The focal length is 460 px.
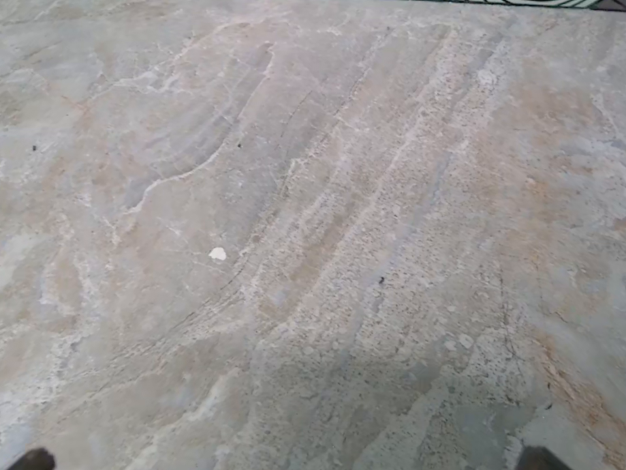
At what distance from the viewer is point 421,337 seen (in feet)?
0.684

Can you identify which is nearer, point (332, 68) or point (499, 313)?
point (499, 313)

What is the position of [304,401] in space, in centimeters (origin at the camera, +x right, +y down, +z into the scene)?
(-0.4, 6.2, 18.9)

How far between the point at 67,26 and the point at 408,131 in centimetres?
26.9

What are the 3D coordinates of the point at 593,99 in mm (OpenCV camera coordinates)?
(184, -84, 316)

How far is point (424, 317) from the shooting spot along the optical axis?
21.4cm

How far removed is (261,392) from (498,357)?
102 millimetres

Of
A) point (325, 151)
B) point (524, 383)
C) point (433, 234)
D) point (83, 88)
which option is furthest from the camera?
point (83, 88)

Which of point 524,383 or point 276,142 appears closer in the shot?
point 524,383

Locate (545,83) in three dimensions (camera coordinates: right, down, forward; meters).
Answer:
(0.156, -0.097, 0.322)

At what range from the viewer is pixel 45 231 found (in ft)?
0.738

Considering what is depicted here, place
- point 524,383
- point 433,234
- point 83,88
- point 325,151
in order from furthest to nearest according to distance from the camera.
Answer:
point 83,88
point 325,151
point 433,234
point 524,383

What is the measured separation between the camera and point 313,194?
0.251 metres

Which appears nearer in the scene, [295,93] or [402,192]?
[402,192]

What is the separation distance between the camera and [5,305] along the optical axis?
201 mm

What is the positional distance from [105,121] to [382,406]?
221mm

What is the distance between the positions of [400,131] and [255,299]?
0.137m

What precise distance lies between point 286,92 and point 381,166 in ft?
0.275

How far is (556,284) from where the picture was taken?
22.9 cm

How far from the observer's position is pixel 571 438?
19.0 cm

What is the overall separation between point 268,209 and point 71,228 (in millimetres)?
102

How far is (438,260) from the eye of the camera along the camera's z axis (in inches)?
9.11

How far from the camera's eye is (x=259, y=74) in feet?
1.018
